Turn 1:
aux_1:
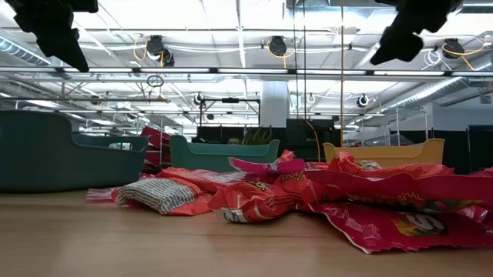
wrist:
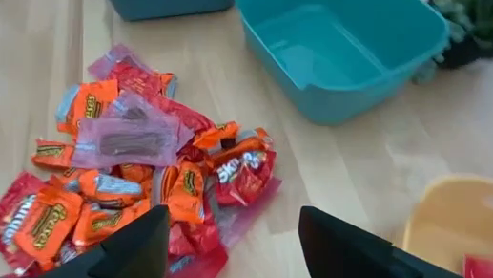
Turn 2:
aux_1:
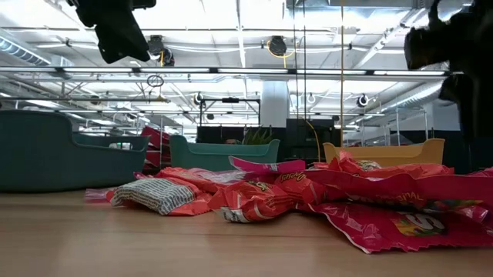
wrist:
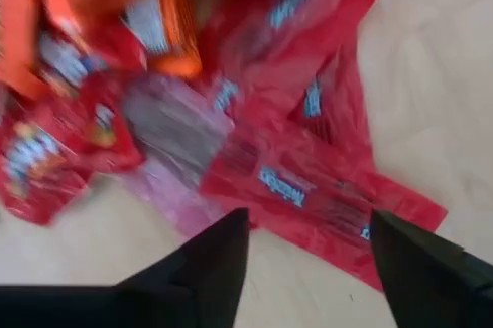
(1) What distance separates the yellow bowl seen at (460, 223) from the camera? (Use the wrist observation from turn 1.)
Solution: 25.7 centimeters
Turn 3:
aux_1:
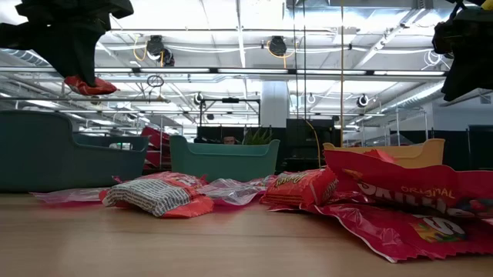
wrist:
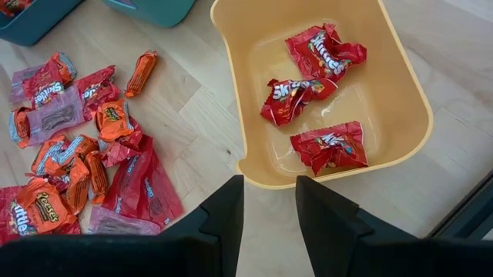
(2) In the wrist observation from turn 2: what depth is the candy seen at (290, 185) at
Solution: 15.8 centimeters
